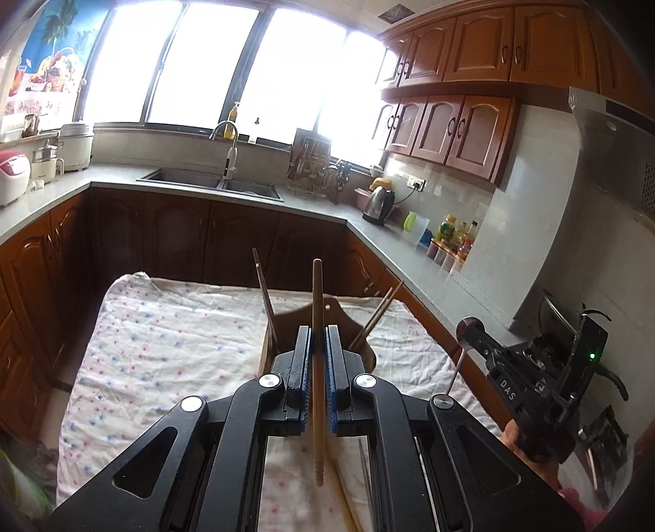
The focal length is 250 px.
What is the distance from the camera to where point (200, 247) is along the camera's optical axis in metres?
1.23

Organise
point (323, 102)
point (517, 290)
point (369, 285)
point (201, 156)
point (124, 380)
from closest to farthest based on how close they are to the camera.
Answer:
1. point (124, 380)
2. point (517, 290)
3. point (369, 285)
4. point (201, 156)
5. point (323, 102)

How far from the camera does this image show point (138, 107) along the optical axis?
124.5cm

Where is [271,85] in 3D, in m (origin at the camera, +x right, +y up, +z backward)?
(-0.324, 1.354, -1.496)

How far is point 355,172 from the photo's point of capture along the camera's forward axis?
178.1 cm

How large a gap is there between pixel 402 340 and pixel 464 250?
768 mm

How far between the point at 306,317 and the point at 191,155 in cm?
160.0

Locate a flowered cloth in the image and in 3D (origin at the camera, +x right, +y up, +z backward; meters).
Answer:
[163, 348], at (-0.264, -0.139, -0.369)

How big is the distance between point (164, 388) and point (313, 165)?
149.9cm

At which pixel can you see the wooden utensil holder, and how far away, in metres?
(335,313), 0.345 metres

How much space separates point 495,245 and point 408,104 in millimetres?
1084

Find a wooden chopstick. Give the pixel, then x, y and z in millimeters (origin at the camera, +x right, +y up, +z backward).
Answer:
(317, 295), at (1, -15, -140)

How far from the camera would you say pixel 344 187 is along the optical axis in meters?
1.78

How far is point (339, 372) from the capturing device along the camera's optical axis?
0.08m

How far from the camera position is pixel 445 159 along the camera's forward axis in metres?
1.03

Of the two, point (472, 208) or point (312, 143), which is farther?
point (312, 143)

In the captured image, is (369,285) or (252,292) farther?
(369,285)

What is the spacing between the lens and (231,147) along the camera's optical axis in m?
1.38

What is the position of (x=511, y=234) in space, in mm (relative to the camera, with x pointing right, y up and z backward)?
(759, 132, -753)

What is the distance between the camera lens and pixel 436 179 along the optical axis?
1.44 m
